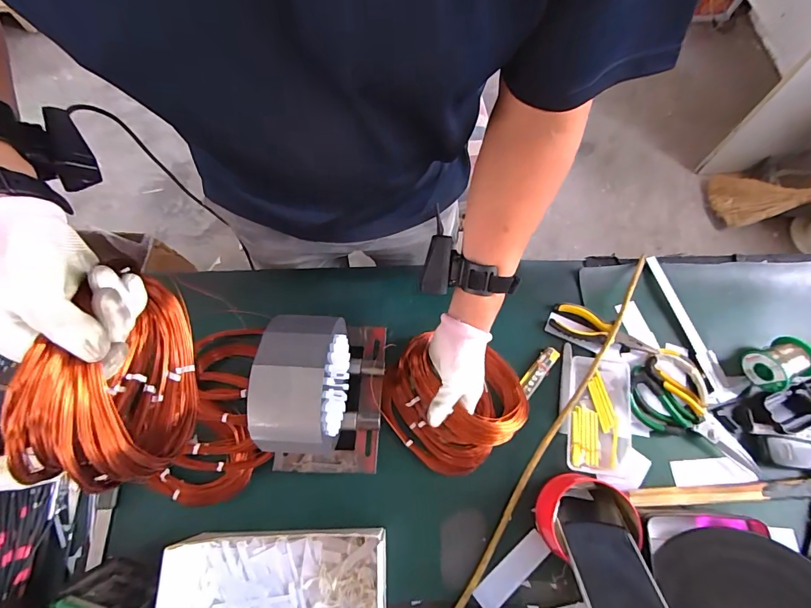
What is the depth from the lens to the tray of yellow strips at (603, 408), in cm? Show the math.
Edges: (602, 359), (602, 473)
Actual size parallel to the image plane: about 15.9 cm
Size in pixels = 473 - 359 = 114 px
Focal length: about 400 px
Distance from the camera = focal length * actual size / size in pixels = 400 * 15.9 / 114 = 55.8 cm
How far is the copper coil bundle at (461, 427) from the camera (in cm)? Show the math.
Edges: (409, 340), (509, 440)
Actual size parallel to the image plane: about 19.6 cm
Size in pixels = sqrt((509 - 409)^2 + (440 - 340)^2) = 141 px
Distance from the camera = focal length * actual size / size in pixels = 400 * 19.6 / 141 = 55.6 cm
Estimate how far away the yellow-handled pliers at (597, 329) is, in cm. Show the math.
Edges: (553, 307), (656, 352)
Actual size parallel to the image plane: about 16.8 cm
Size in pixels = sqrt((656 - 553)^2 + (352 - 307)^2) = 112 px
Distance from the camera = focal length * actual size / size in pixels = 400 * 16.8 / 112 = 60.0 cm
